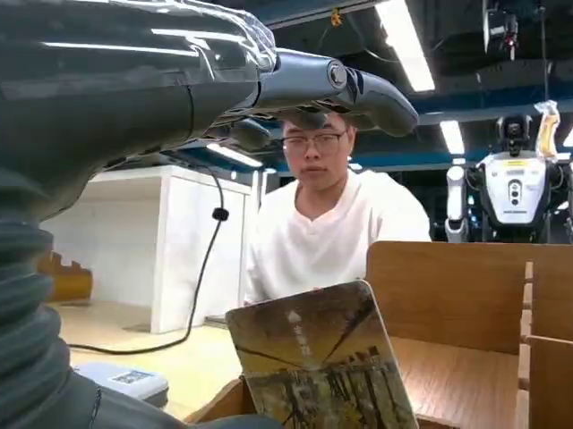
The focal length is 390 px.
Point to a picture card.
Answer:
[320, 367]

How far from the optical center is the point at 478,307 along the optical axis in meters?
0.217

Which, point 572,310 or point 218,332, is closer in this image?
point 572,310

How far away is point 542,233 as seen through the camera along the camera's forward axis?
66.39 inches

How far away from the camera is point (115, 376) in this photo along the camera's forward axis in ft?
0.964

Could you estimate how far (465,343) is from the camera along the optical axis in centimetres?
22.0

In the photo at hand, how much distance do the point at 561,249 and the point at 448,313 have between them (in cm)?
7.2

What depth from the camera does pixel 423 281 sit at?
0.232 m

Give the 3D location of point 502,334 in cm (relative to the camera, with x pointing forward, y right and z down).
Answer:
(21.0, 12.4, 6.9)

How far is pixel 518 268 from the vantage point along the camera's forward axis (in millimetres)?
207

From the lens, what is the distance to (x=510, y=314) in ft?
0.684

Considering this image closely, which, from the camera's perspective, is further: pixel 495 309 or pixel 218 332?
pixel 218 332

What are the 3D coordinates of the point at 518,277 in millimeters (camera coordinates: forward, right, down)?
(207, 132, 36)

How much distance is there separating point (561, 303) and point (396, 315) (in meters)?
0.092

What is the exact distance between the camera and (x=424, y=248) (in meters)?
0.232

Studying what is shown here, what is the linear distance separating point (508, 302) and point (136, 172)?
0.553 meters
